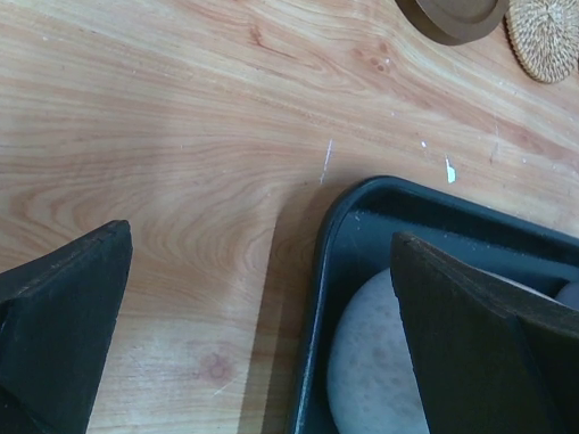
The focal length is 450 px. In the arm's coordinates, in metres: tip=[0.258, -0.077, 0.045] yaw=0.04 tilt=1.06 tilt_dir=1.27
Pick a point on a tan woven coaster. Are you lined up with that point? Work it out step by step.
Tan woven coaster: at (543, 15)
Going straight down, the gripper lands at: (212, 233)
Offset right in the picture ≈ 0.239 m
Offset up in the picture ≈ 0.154 m
Picture right, in the arm's axes = (cos(yaw), sin(yaw)) = (cos(0.04), sin(0.04)) = (0.999, 0.040)
Picture up, in the arm's axes = (-sin(yaw), cos(yaw)) = (-0.040, 0.999)
Move = offset right × picture right + offset up × picture up = 0.239 × (0.999, 0.040) + 0.154 × (-0.040, 0.999) = (0.233, 0.163) m
Target = tip + move = (0.258, -0.077) + (0.233, 0.163) = (0.491, 0.086) m
Distance to move = √(0.233² + 0.163²) = 0.284 m
Lined up (within 0.02 m)? 0.284 ≥ 0.02, so no
